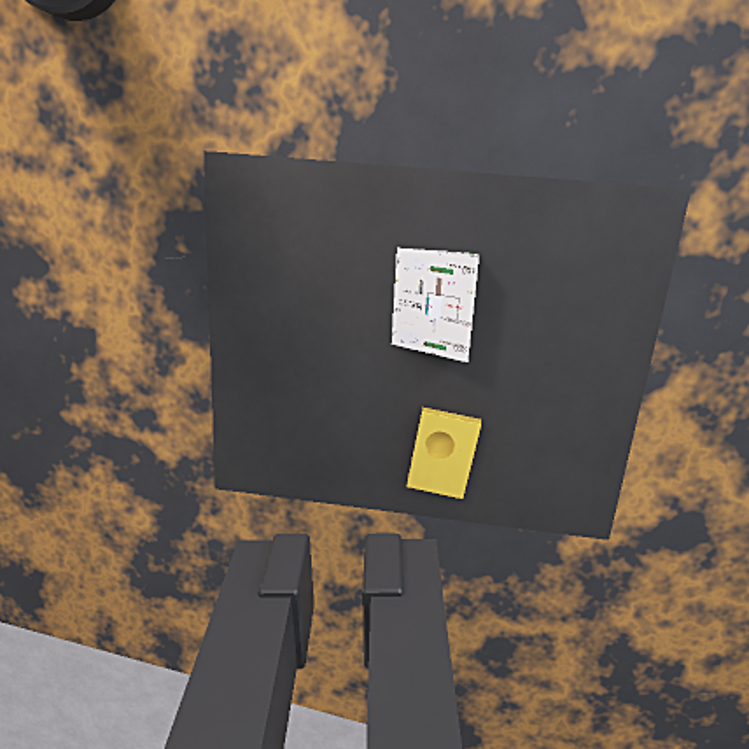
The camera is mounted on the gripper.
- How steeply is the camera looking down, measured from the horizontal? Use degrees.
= 71
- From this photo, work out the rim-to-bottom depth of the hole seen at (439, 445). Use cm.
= 0.9
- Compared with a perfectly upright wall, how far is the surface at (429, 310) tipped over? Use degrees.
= 61
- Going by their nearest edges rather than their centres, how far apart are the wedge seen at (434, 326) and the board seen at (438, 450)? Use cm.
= 5.2
